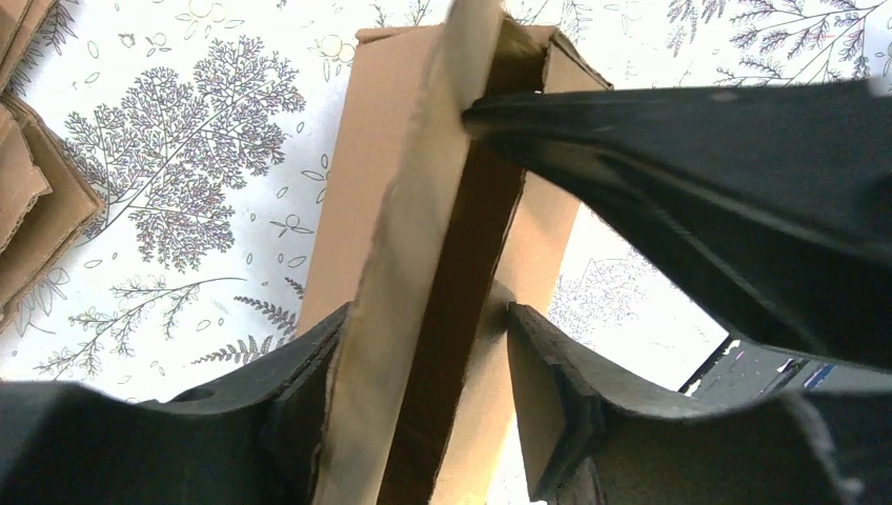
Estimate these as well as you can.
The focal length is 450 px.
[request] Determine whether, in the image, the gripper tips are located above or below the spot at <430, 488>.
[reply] The gripper tips appear above the spot at <430, 488> in the image.
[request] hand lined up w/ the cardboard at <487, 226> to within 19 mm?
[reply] no
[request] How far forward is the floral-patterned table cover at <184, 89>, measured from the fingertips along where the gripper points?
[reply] 113 mm ahead.
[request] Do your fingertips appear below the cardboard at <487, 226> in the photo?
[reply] Yes.
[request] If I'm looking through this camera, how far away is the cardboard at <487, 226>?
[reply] 130 mm, roughly.
